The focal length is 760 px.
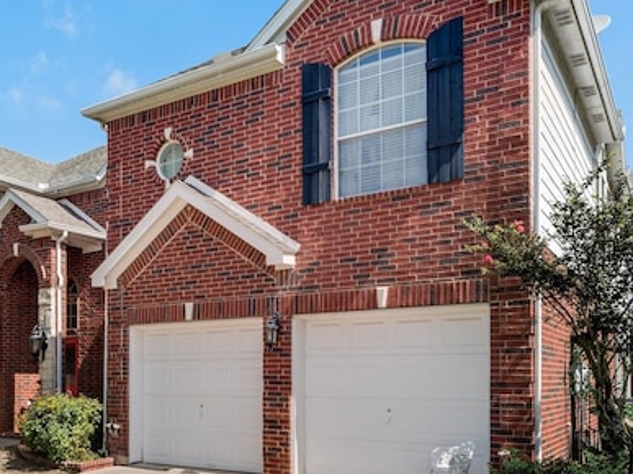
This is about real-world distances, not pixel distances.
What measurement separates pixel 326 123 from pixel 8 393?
11.3m

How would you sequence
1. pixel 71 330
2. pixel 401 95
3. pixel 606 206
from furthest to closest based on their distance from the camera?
pixel 71 330 → pixel 401 95 → pixel 606 206

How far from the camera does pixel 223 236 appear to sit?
11.8 metres

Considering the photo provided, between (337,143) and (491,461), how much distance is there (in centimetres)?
475

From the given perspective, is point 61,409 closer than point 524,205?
No

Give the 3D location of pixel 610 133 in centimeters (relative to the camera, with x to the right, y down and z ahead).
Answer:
(557, -198, 1471)

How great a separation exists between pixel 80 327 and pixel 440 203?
30.1 ft

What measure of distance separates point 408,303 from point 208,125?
4.73 m

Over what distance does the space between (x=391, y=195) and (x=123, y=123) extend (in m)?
5.91

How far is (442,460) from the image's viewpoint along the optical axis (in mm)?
9007

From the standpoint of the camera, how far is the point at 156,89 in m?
12.9

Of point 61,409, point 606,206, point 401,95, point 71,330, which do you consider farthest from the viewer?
point 71,330

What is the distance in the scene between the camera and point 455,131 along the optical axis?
993 cm

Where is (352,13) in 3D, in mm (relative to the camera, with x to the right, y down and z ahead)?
(524, -3260, 10986)

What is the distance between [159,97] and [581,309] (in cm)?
786

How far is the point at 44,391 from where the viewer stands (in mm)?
15902

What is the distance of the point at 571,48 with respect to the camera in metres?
10.9

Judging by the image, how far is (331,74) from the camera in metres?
11.2

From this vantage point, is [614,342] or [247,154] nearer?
[614,342]

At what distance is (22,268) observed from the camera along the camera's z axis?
59.6 ft

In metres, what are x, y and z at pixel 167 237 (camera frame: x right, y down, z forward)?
(-2.48, 0.01, 12.56)

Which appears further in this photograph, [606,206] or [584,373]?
[584,373]

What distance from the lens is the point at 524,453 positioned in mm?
9128
